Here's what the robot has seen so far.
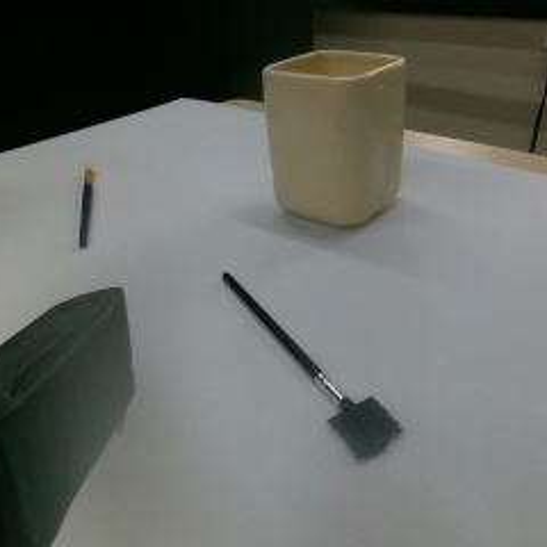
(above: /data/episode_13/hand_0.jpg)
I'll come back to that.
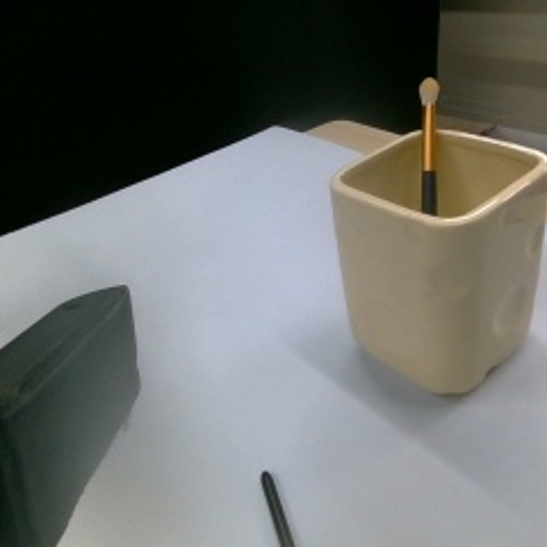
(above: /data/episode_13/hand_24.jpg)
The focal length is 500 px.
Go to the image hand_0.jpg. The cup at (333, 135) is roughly 10 cm across.
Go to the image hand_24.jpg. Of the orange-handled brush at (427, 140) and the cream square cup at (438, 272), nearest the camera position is the cream square cup.
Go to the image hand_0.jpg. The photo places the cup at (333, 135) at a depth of 32 cm.
